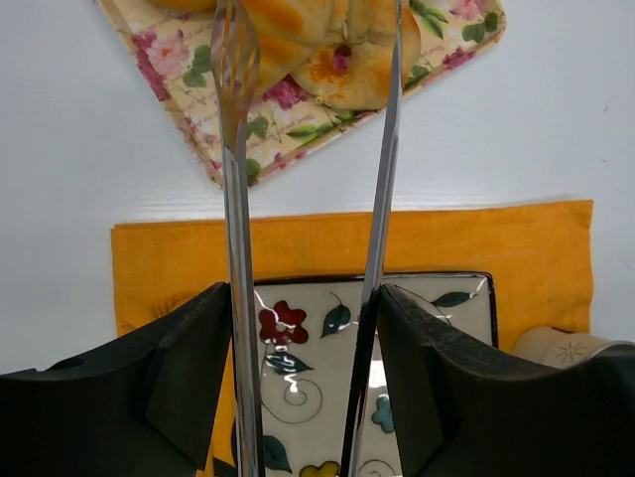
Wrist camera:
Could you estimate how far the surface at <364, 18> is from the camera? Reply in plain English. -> I'd estimate 28.5 centimeters.
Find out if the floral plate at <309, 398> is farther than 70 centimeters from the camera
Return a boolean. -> false
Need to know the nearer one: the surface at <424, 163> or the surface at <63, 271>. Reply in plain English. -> the surface at <63, 271>
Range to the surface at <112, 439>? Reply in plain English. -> Close to 6.3 centimeters.
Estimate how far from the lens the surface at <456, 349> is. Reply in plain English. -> About 8.2 centimeters from the camera.
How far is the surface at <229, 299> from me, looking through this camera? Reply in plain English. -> It's about 13.5 centimeters away.
